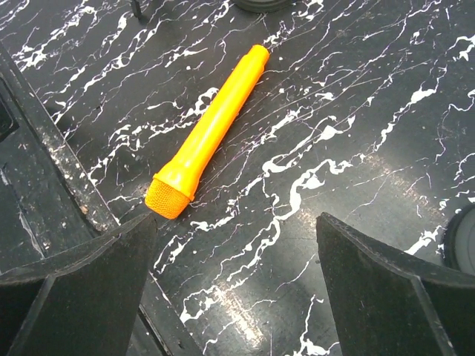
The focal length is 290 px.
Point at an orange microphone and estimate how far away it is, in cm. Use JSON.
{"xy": [174, 185], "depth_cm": 29.6}
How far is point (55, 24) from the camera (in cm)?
48.9
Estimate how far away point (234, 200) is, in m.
0.33
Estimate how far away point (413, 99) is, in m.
0.32
